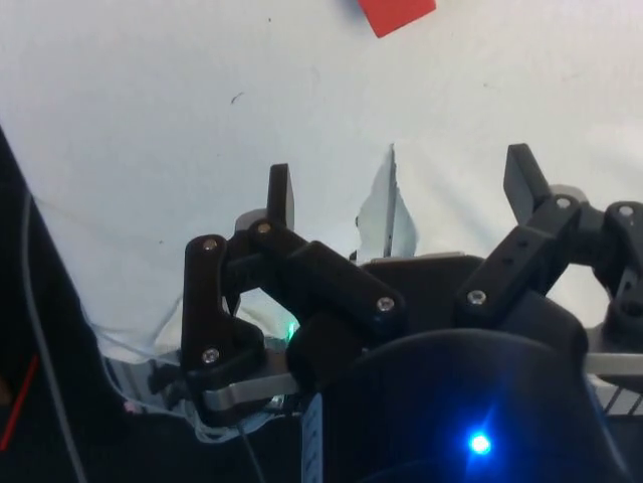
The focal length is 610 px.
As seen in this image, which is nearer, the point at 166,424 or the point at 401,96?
the point at 401,96

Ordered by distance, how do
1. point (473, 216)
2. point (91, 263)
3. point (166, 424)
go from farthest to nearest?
point (166, 424), point (91, 263), point (473, 216)

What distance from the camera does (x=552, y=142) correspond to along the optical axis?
58.8cm

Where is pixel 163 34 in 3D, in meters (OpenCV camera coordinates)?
(-0.135, -0.183, 0.518)

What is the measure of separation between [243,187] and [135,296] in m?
0.241

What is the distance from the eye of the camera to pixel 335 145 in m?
0.596

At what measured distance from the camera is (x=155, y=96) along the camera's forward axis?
1.845 feet

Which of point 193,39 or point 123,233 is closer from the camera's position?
point 193,39

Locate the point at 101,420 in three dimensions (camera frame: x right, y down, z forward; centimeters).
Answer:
(-36.0, 27.2, 100.0)

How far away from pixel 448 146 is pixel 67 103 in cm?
36.0

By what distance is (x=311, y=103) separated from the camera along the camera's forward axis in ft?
1.844

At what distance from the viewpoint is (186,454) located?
987 millimetres

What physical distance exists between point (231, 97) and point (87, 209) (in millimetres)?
225

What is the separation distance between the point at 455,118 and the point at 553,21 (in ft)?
0.371

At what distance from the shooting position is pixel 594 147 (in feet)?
1.940

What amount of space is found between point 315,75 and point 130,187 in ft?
0.781

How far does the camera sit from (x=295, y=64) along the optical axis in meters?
0.535

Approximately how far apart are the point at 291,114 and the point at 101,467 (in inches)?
27.03

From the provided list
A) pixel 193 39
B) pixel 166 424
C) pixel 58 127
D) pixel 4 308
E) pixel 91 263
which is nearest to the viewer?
pixel 193 39

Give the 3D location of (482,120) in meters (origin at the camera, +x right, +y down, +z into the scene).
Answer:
(0.148, -0.123, 0.571)

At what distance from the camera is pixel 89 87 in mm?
557

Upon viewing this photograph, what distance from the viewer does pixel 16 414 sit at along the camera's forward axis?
101.6 centimetres

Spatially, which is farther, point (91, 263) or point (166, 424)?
point (166, 424)
